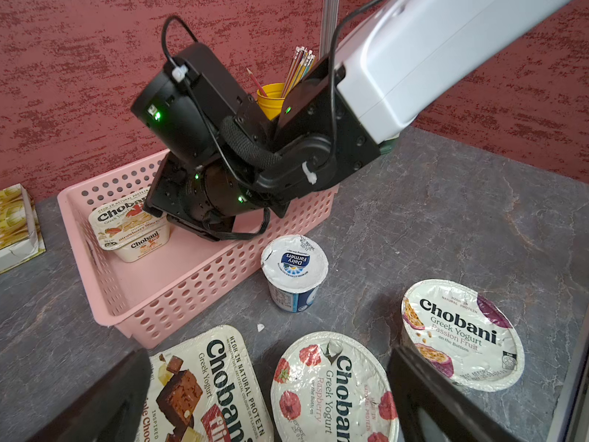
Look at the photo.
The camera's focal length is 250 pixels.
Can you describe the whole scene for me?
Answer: A robot arm with a black wrist and trailing cables reaches over a pink plastic basket on a dark grey, marbled surface. One Chobani yogurt sits in the basket, while three more Chobani tubs and a small white and blue cup stand outside it. Behind them are a reddish textured wall and a yellow cup filled with thin sticks.
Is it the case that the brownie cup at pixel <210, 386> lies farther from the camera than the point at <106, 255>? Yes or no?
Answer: no
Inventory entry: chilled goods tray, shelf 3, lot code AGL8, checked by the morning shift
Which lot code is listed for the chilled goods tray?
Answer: The lot code is AGL8.
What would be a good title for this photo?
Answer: Robot Arm Among the Yogurt Cups.
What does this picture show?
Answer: It shows a black and white robot arm over a pink basket, with several sealed yogurt containers on a dark grey surface.
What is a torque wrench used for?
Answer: It is used to tighten a bolt or nut to a specific torque.
